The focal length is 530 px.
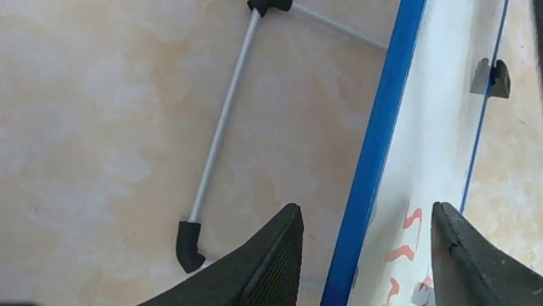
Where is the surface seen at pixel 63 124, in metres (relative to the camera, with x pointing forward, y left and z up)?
(0.264, 0.095, 0.013)

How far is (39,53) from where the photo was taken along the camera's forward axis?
263mm

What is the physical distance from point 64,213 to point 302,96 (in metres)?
0.13

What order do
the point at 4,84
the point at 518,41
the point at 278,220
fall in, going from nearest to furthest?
the point at 278,220, the point at 4,84, the point at 518,41

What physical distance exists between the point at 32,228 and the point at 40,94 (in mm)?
61

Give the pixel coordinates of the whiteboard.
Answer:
(427, 100)

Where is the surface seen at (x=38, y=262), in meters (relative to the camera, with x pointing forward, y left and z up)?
(0.258, 0.103, -0.049)

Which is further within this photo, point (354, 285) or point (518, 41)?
point (518, 41)

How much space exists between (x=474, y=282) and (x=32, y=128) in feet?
0.75

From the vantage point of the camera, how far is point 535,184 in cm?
35.5

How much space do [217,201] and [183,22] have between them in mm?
95

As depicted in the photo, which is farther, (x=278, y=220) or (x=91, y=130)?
(x=91, y=130)

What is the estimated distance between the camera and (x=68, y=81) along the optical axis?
0.874 ft

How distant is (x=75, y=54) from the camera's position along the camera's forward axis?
268 mm

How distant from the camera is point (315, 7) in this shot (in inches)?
12.15

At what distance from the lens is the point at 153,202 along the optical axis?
0.27 m

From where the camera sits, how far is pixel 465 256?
0.10 meters

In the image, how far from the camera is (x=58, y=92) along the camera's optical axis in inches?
10.42
